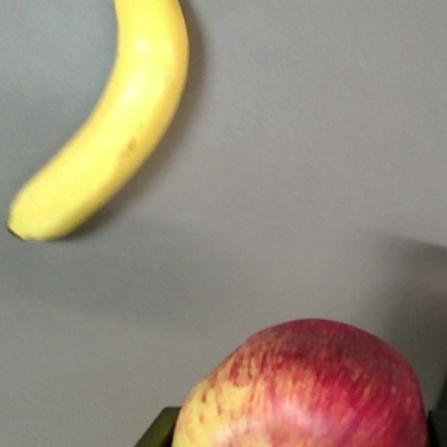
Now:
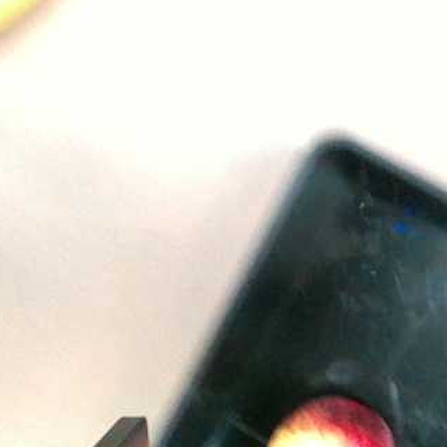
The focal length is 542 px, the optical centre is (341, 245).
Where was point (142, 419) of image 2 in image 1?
on the gripper
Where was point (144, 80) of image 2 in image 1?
[280, 217]
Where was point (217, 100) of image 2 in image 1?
[354, 223]
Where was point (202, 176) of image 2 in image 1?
[353, 291]
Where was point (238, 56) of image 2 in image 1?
[366, 181]
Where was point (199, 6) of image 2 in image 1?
[320, 142]
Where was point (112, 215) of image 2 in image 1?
hidden
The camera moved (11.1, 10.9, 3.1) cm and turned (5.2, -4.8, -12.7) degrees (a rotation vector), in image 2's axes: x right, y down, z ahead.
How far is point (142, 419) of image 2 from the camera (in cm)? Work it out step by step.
Same point in image 1: it moves with the camera, so can't triangulate
Estimated depth: about 14.8 cm
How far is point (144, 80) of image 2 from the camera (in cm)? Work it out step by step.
Same point in image 1: (280, 217)
Lens distortion: small
Without the rotation = (280, 217) rotated by (-5.2, 4.8, 12.7) degrees = (328, 258)
Disparity in x = 328 - 144 = 184 px
Pixels from centre = 328 - 341 = -13 px
Depth = (focal length * move right - pixels from centre * move ahead) / disparity = (542 * 11.1 - (-13) * 3.1) / 184 = (6016.2 - (-40.3)) / 184 = 6056.5 / 184 = 32.9 cm
